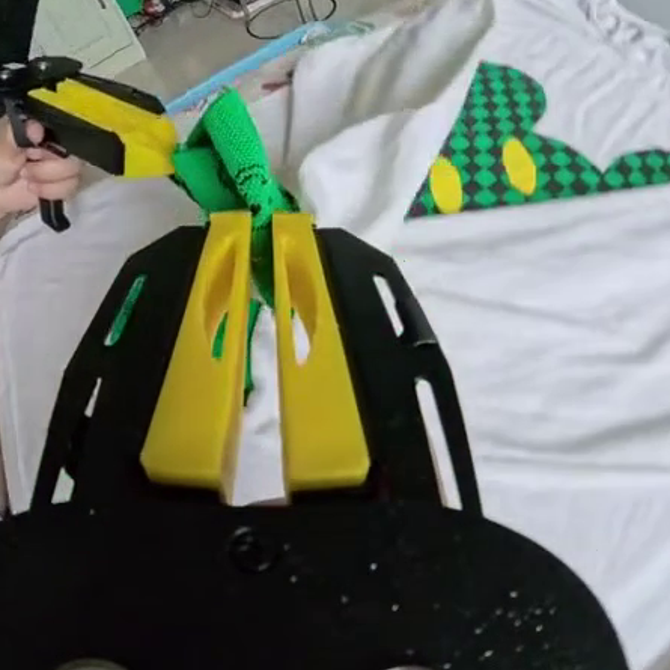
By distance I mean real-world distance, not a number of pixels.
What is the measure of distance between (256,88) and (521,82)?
0.289 m

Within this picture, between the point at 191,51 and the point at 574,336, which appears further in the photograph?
the point at 191,51

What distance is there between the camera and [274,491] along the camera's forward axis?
216mm

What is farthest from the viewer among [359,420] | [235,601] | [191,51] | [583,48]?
[191,51]

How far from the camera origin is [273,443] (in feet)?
0.740

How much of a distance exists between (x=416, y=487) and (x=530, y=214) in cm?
25.8

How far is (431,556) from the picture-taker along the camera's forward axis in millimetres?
55

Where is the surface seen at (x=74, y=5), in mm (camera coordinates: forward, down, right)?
(1248, -1428, -1145)

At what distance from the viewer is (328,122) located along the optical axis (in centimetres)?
34.9

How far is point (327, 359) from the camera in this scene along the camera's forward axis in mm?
81

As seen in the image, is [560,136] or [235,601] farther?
[560,136]

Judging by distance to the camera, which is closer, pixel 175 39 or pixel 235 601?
pixel 235 601

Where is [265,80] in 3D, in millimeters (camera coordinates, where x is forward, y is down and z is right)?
(426, -292, -74)

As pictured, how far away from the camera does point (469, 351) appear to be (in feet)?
0.796

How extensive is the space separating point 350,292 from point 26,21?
26.6cm

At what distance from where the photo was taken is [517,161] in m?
0.294

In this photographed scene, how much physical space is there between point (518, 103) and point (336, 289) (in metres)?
0.339

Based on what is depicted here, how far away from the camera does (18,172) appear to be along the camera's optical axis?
0.228 m

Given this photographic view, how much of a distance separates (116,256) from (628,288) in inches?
14.78

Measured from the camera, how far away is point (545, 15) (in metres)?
0.373

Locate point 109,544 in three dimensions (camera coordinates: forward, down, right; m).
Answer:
(0.049, 0.030, -0.028)

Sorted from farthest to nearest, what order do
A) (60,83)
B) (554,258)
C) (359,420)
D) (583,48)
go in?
(583,48) > (554,258) > (60,83) > (359,420)
